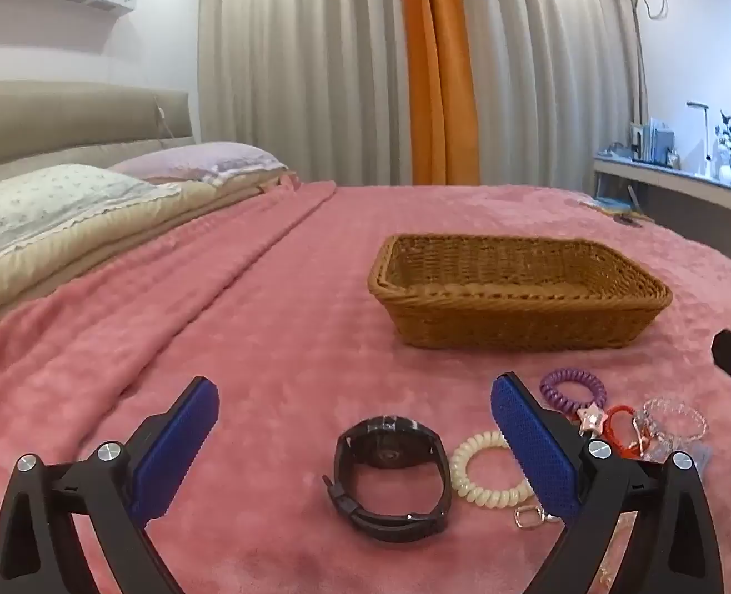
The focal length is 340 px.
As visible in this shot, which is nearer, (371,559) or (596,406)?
(371,559)

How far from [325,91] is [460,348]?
1.993 m

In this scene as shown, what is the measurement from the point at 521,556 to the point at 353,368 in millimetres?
190

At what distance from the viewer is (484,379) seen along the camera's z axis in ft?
0.817

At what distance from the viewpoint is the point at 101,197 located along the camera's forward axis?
0.462 m

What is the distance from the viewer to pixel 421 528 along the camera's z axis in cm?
12.8

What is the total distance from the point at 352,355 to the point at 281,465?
12.5 centimetres

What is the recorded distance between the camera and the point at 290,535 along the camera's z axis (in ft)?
0.449

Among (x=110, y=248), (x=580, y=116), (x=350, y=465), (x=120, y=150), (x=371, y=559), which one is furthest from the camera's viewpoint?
(x=580, y=116)

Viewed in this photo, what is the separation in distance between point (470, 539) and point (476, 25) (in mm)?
2425

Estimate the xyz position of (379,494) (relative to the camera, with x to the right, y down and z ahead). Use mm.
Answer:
(8, 106, 162)

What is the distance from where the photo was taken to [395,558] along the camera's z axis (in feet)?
0.409

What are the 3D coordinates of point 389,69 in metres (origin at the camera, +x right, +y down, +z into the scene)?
(0.150, -1.346, 1.707)

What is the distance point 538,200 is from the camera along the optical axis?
1.038 metres

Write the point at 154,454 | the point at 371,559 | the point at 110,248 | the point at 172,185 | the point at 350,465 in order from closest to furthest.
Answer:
the point at 154,454 → the point at 371,559 → the point at 350,465 → the point at 110,248 → the point at 172,185

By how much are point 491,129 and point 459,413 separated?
2.081 m

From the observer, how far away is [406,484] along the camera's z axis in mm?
168

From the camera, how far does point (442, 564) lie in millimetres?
119

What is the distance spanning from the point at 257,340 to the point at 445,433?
0.648ft

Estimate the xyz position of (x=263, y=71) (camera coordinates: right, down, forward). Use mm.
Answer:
(-636, -1420, 1748)

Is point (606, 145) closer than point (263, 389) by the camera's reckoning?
No

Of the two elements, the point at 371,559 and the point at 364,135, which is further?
the point at 364,135

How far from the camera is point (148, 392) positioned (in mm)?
236
